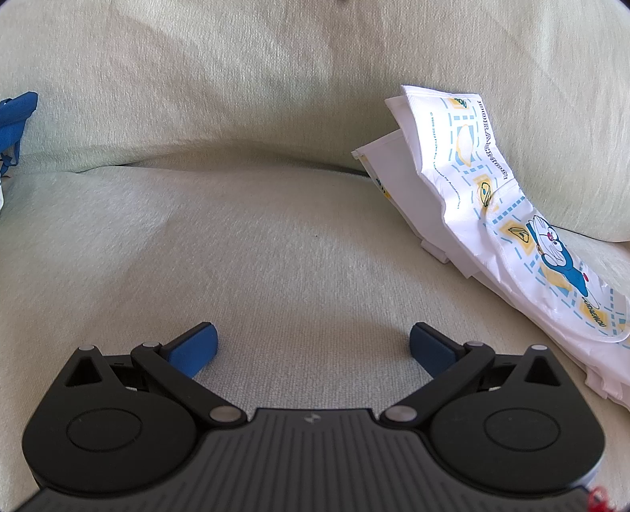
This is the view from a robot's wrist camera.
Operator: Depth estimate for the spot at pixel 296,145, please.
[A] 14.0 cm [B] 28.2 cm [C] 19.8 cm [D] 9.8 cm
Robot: B
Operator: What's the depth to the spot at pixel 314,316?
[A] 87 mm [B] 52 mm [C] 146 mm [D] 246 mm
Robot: C
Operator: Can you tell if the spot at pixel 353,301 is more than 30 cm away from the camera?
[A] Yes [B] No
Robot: B
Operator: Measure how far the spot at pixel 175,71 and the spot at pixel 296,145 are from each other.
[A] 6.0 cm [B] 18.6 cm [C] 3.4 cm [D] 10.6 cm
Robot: B
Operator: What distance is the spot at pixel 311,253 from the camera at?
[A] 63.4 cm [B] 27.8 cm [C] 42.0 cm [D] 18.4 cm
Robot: D
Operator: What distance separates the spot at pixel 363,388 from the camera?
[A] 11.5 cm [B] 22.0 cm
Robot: A
